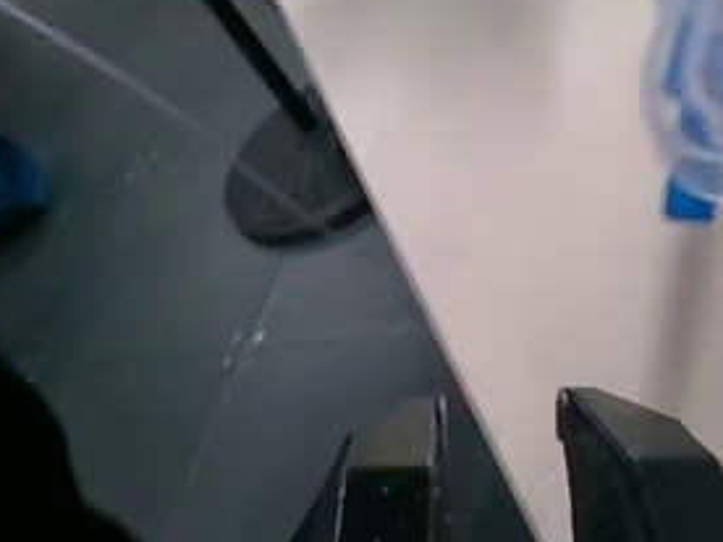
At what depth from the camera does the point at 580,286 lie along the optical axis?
22.4cm

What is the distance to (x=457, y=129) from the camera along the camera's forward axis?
11.25 inches

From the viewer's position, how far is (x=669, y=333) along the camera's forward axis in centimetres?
20.1

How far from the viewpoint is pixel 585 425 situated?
8.5 centimetres

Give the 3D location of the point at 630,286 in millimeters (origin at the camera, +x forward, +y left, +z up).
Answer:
(215, -57, -3)

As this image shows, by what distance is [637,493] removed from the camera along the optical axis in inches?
2.79

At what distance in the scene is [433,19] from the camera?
0.327 metres

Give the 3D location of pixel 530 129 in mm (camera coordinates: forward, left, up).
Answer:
(268, -44, 37)

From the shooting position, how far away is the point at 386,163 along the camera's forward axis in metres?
0.292

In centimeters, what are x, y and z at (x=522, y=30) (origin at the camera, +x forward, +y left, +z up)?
(29.8, -4.7, 6.9)

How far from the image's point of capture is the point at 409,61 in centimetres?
31.8

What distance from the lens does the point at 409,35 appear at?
0.327 metres
